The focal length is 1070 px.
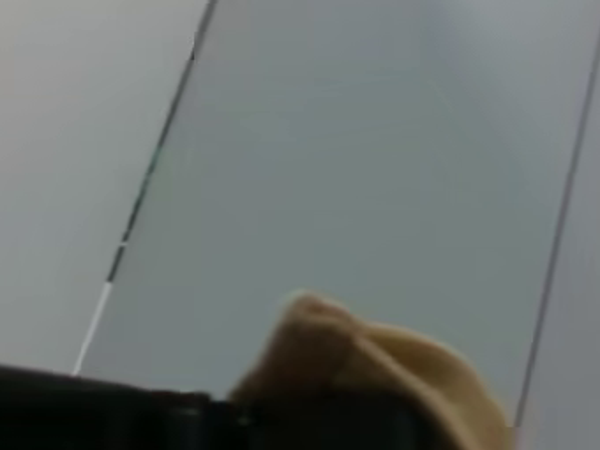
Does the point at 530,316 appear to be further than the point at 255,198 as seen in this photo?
No

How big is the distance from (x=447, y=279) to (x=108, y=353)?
336 millimetres

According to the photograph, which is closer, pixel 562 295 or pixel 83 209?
pixel 562 295

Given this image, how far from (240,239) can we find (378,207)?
0.443 feet

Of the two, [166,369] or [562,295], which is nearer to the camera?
[562,295]

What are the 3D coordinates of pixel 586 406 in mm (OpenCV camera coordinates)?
(151, 96, 560)

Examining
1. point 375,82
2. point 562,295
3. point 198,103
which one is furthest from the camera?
point 198,103

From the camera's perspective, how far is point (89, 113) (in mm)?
903

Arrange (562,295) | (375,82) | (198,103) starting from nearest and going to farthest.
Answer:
(562,295) → (375,82) → (198,103)

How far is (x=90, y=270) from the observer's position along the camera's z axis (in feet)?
2.96

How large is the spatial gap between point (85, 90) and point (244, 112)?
0.13m

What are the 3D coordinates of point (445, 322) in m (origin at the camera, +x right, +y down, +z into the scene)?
(0.089, 0.059, 0.649)

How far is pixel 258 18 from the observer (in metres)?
0.94

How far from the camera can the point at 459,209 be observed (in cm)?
68.4

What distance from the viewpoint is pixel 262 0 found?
37.33 inches

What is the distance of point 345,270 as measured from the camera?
729 millimetres

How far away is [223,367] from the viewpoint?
30.28 inches

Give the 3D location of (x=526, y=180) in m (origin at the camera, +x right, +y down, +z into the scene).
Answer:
(0.140, -0.027, 0.658)

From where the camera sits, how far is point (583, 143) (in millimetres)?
642

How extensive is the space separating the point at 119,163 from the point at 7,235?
0.12 m

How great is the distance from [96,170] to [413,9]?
0.30 meters

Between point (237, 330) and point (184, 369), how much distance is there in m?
0.06

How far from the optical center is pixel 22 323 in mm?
855
